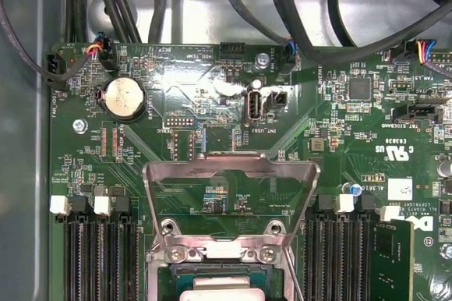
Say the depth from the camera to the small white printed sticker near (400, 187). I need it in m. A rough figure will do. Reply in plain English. The distance between the lens and the small white printed sticker near (400, 187) is 0.16 m.
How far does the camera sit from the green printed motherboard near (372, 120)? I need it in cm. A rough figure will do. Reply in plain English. The depth of the green printed motherboard near (372, 120) is 16 cm.
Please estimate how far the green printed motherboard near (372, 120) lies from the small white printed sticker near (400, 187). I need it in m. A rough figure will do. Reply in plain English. As the crow flies, the green printed motherboard near (372, 120) to the small white printed sticker near (400, 187) is 0.04 m.
